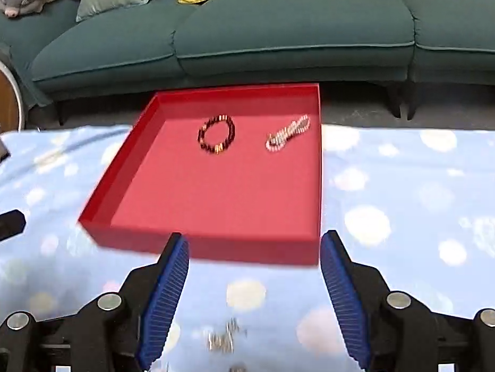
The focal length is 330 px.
To pick up the red tray, how wide is it across?

248 millimeters

what is distance between the pale blue spotted cloth at x=453, y=245 and the red tray at x=249, y=204

216 millimeters

